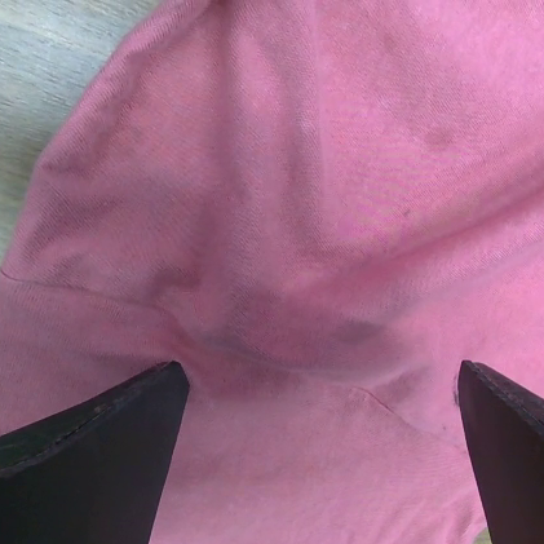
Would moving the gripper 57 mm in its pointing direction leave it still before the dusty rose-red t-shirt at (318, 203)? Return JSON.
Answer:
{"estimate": false}
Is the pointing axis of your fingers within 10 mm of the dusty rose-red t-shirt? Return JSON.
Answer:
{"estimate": false}
